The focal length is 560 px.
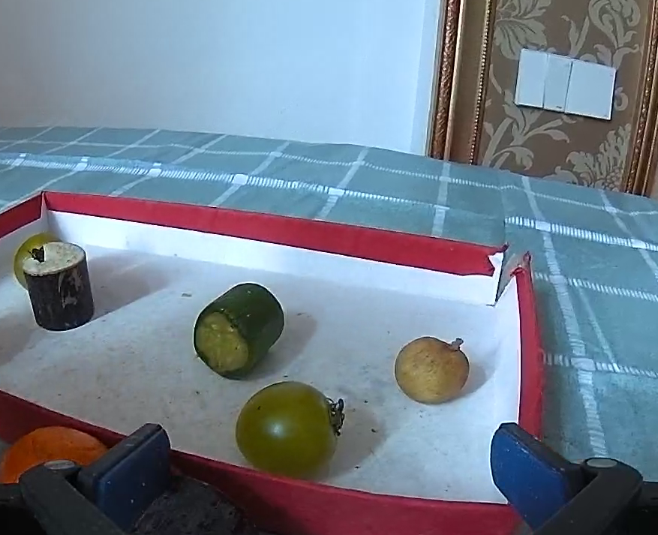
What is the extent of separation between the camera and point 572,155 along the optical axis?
0.829m

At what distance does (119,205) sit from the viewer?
13.54 inches

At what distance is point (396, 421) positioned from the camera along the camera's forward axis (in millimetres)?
219

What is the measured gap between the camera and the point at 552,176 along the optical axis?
2.767 feet

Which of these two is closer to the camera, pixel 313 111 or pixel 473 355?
pixel 473 355

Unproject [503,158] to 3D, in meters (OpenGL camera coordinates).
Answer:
(0.268, 0.170, -0.827)

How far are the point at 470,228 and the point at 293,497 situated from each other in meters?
0.314

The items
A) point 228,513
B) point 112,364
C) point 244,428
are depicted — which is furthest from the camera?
point 112,364

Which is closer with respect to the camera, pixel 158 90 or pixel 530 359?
pixel 530 359

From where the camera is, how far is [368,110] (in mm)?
874

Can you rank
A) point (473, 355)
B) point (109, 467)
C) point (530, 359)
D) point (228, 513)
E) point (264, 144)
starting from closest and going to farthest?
point (109, 467)
point (228, 513)
point (530, 359)
point (473, 355)
point (264, 144)

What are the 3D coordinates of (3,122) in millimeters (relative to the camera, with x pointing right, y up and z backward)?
(-577, 264, -854)

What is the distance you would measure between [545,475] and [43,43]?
97.3 cm

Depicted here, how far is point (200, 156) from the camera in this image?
568 mm

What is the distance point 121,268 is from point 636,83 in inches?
32.75

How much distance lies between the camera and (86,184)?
474mm

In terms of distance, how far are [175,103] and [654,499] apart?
89.3 cm

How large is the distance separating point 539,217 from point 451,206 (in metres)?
0.079

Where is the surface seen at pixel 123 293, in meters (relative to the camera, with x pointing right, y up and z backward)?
(-0.113, -0.014, -0.294)

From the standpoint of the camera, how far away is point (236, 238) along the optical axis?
329 millimetres

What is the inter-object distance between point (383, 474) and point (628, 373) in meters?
0.152

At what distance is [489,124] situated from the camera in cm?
80.3

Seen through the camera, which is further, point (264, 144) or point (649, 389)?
point (264, 144)
